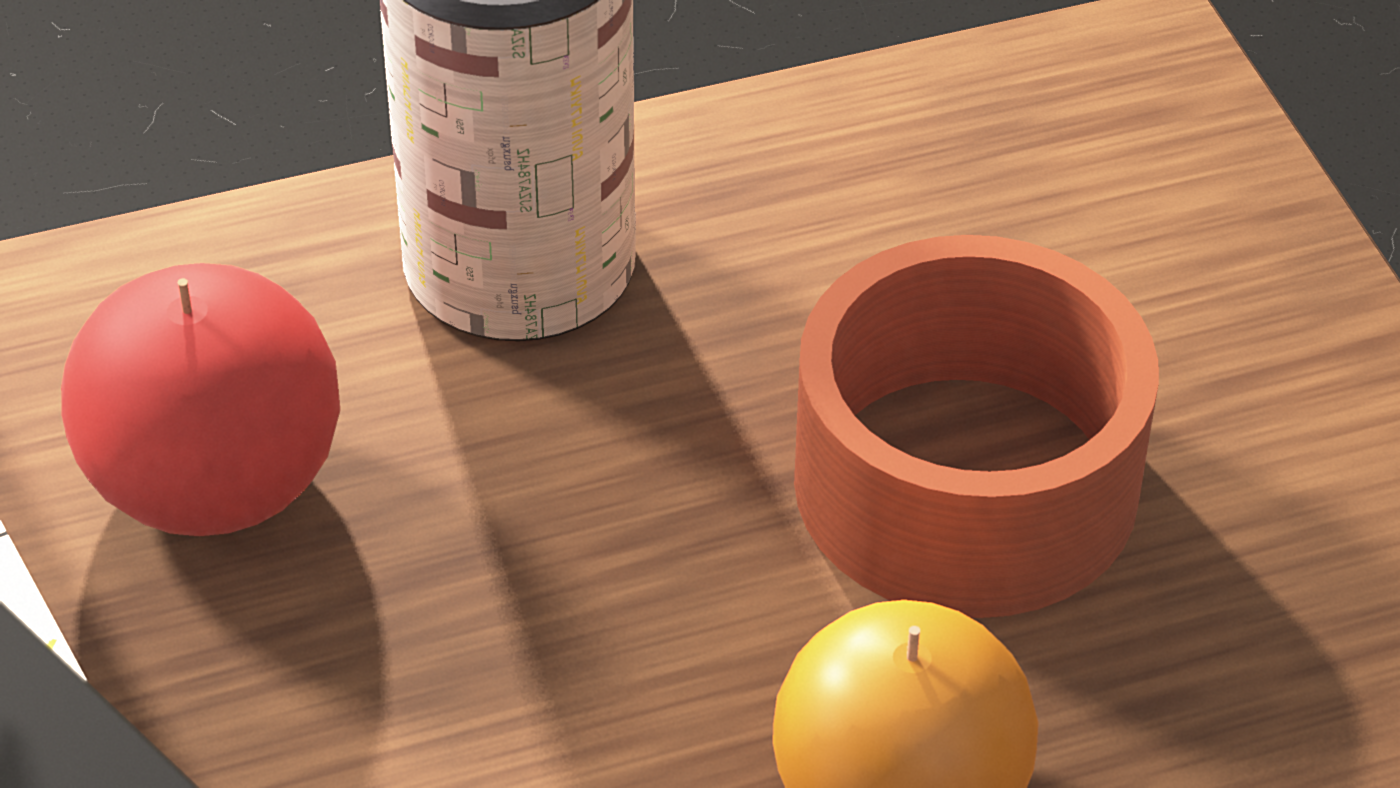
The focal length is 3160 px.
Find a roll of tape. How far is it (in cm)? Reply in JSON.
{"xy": [988, 337], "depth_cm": 85.9}
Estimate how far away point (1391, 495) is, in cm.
84.5
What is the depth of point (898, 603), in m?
0.753
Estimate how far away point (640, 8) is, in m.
2.034
